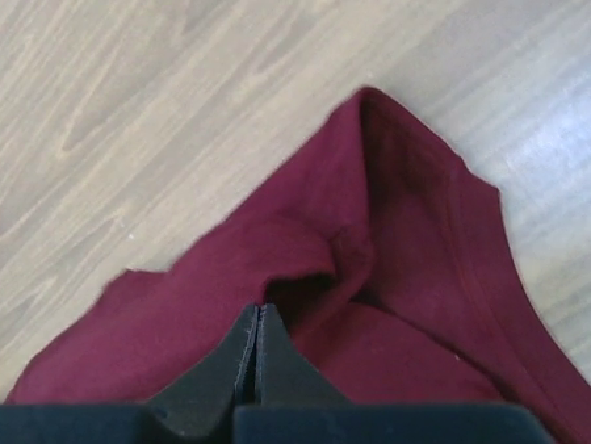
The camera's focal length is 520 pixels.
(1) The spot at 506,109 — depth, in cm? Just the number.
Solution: 24.7
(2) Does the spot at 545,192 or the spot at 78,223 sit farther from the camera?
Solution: spot at 78,223
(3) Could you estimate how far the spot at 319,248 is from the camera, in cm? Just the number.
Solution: 25.7
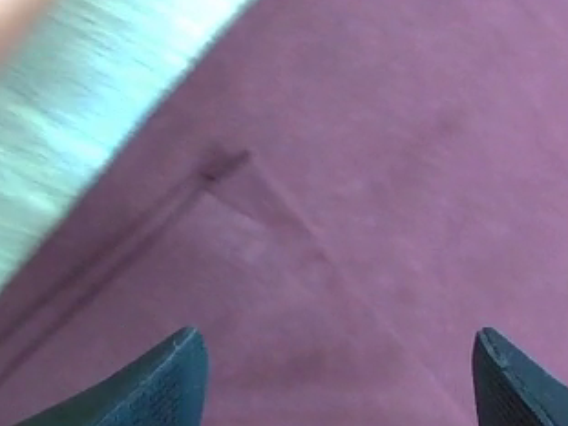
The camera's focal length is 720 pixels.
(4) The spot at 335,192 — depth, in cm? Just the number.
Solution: 22.9
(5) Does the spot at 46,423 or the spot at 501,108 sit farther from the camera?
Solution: spot at 501,108
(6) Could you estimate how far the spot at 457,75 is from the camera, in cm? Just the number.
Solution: 24.5
